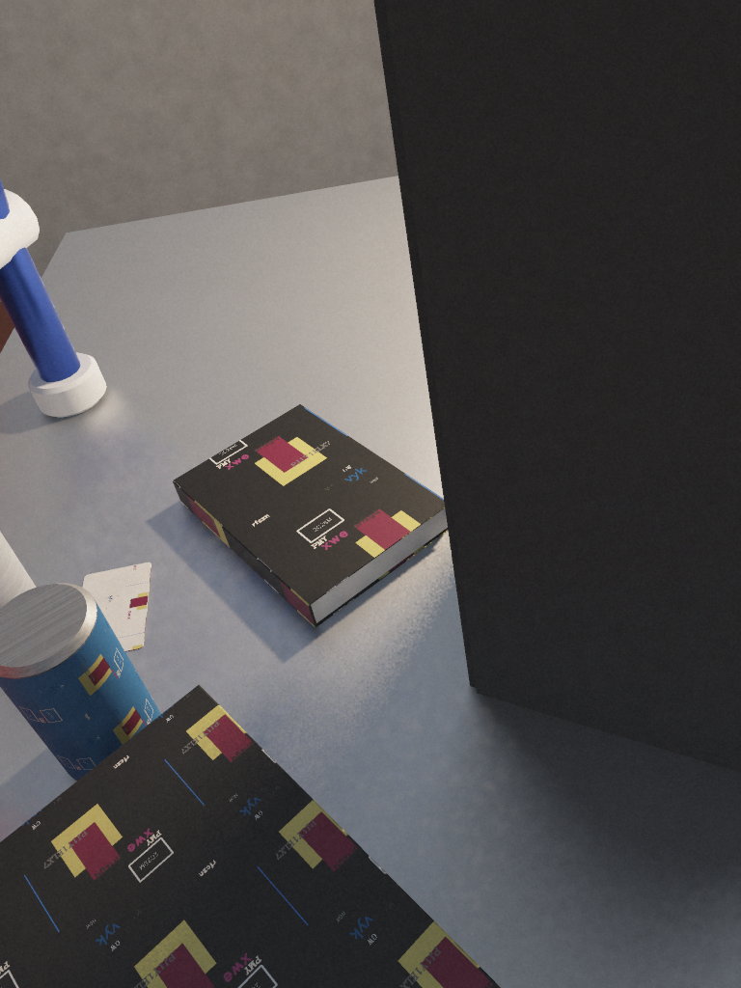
camera-nearest of the can located at <70, 675> and the book located at <313, 510>:
the can
camera-nearest of the point at <146, 919> and the point at <581, 52>:
the point at <581, 52>
camera-nearest of the point at <707, 696> and the point at <287, 216>:
the point at <707, 696>
